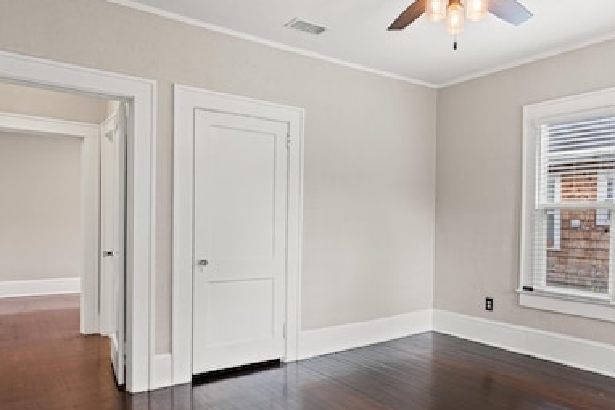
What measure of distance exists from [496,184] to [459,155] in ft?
2.02

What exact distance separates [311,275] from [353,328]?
740 millimetres

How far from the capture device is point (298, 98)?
15.0 ft

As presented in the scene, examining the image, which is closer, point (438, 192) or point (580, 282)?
point (580, 282)

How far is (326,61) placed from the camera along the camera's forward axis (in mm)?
4725

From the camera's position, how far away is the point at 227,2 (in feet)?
12.0

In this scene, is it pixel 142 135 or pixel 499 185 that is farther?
pixel 499 185

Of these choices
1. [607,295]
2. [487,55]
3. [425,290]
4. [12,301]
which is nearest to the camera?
[607,295]

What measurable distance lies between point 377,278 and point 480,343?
126 centimetres

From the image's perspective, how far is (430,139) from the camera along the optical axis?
5.44 metres

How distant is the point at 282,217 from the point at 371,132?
136 cm

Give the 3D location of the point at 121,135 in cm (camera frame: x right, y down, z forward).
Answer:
(-142, -53, 414)

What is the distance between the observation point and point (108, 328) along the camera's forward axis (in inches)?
220

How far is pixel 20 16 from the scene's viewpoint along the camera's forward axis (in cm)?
345

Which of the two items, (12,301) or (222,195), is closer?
(222,195)

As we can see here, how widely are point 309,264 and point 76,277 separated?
19.3ft

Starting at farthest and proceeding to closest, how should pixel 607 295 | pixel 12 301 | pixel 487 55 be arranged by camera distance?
pixel 12 301 > pixel 487 55 > pixel 607 295

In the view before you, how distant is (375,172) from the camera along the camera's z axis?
5.03m

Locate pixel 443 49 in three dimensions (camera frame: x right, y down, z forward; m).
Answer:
(1.24, -1.40, 4.28)

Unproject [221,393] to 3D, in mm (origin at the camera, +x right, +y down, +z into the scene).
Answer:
(-617, 1411, 3682)

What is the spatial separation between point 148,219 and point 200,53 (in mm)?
1370

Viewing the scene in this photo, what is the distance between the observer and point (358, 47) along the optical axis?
4400 mm

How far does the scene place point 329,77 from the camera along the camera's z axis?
187 inches
